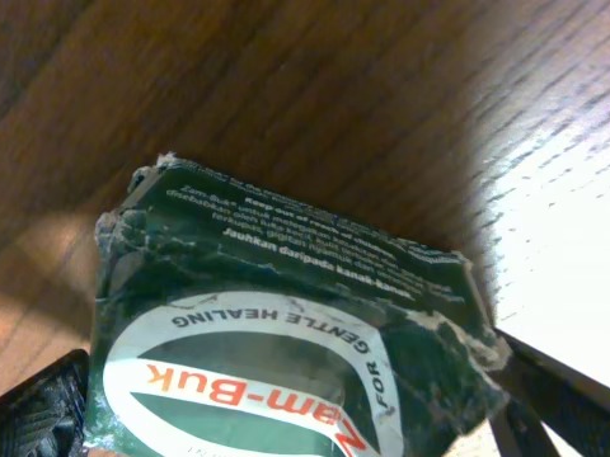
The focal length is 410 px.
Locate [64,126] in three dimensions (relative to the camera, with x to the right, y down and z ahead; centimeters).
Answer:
(-4.5, -1.9, 7.3)

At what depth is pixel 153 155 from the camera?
0.247 ft

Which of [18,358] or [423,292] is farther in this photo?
[18,358]

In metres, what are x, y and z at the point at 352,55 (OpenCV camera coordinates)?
(0.007, -0.028, 0.066)

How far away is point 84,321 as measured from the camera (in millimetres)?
98

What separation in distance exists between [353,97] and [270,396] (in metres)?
0.05

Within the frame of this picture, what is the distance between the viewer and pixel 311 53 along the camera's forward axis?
0.217ft

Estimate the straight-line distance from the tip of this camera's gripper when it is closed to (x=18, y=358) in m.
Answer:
0.07

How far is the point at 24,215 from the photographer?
8.3 centimetres

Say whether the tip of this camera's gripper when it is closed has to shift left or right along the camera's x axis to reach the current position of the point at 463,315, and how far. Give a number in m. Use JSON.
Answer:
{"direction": "right", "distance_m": 0.033}

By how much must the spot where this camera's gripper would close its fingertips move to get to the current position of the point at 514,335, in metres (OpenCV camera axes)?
(0.055, -0.010, 0.002)

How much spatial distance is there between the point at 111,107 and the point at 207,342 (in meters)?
0.04

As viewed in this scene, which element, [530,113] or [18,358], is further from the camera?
[18,358]

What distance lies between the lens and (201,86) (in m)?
0.07

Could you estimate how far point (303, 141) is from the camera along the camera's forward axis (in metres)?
0.07

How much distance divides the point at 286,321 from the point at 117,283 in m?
0.03

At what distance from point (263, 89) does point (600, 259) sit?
74 mm

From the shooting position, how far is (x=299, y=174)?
0.08m

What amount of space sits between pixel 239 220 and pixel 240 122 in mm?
18

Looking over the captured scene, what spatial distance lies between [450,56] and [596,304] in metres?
0.06

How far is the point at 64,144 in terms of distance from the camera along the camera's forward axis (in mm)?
74

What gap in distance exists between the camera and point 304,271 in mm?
62

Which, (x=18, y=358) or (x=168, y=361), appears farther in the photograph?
(x=18, y=358)

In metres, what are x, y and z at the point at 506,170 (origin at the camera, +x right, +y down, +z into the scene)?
(0.036, -0.010, 0.076)
